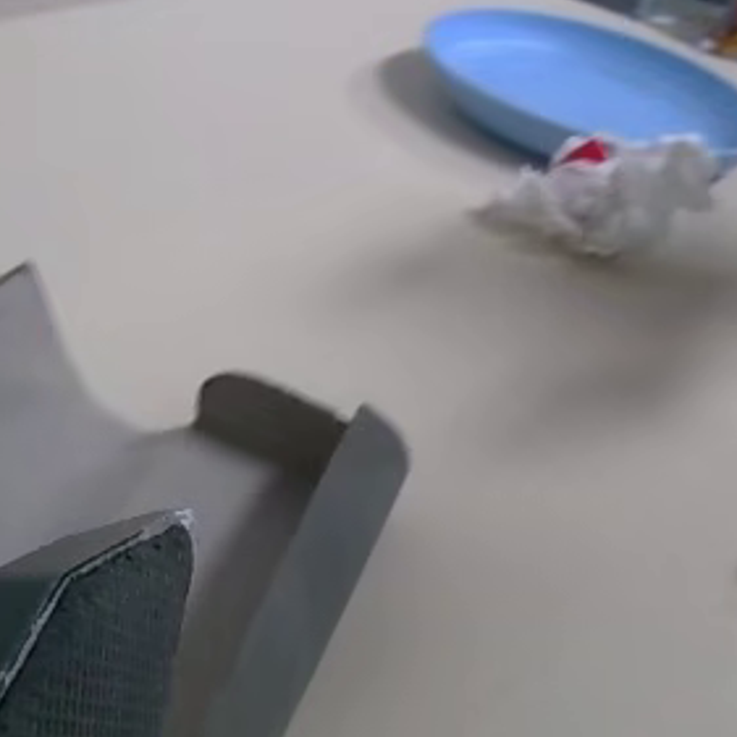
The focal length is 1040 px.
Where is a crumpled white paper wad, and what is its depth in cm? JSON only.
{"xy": [609, 190], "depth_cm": 41.7}
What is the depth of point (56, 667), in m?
0.071
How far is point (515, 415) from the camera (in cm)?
32.6
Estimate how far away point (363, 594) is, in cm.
24.9
